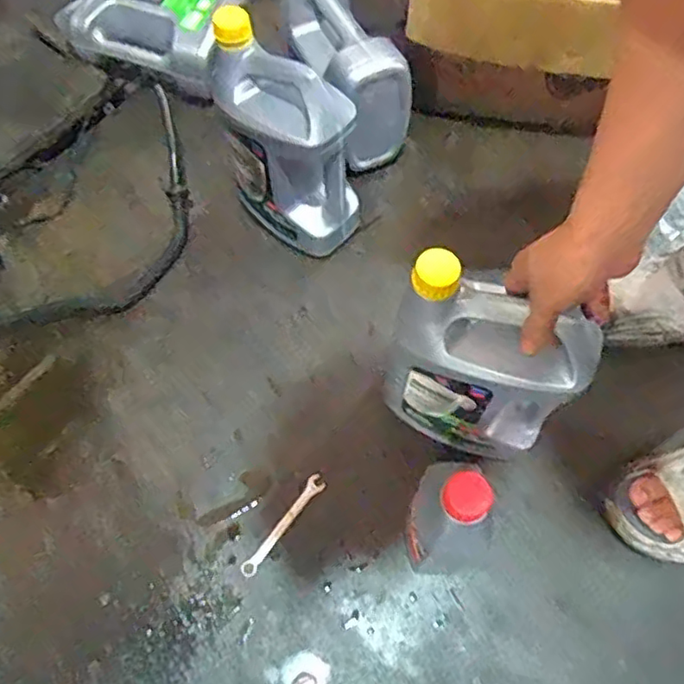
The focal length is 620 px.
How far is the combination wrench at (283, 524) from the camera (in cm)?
77.5
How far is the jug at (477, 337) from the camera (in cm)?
68.1
